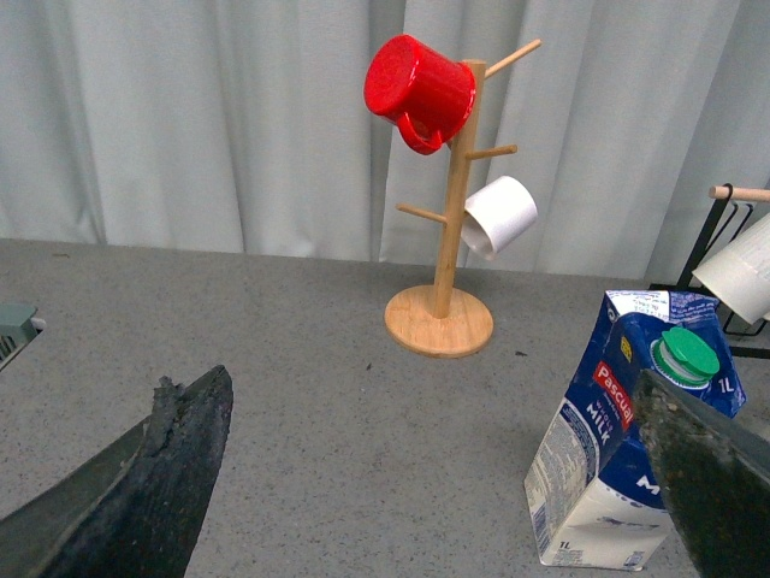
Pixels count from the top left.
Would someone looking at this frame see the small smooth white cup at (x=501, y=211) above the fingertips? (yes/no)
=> yes
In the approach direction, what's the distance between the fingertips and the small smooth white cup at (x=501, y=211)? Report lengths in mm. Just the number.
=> 394
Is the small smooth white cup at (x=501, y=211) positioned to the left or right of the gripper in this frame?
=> right
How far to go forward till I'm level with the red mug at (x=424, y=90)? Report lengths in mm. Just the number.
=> 327
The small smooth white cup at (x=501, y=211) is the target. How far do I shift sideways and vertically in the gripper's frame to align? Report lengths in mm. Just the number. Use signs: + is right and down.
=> [111, 105]
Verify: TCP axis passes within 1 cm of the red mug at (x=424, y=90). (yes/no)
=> no
